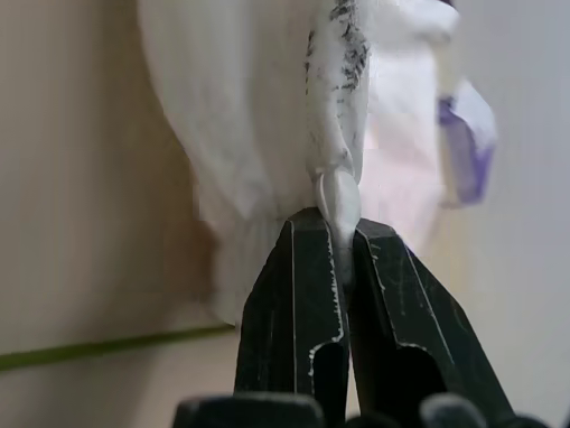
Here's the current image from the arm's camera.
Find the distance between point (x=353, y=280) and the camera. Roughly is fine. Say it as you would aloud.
Seventy-five millimetres
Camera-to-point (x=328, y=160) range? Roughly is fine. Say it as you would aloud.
Eighty millimetres
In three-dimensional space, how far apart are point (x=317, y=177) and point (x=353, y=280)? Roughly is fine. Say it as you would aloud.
Twenty millimetres
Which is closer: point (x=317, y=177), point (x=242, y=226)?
Point (x=317, y=177)
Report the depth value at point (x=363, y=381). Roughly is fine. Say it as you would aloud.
Sixty-eight millimetres
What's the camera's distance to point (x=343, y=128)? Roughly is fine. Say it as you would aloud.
Seventy-nine millimetres
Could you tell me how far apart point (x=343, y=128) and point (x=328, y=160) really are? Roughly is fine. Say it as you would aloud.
Six millimetres
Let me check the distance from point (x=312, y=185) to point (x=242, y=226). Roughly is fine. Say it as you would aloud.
Twenty-nine millimetres
